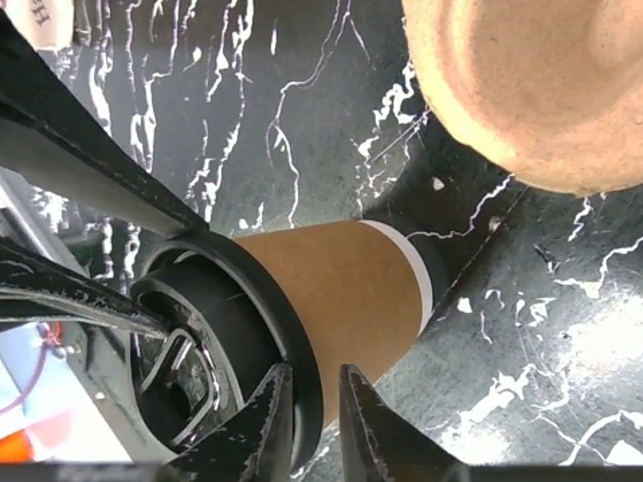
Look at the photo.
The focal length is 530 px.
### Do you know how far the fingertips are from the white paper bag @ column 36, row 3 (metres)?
It measures 0.322 m.

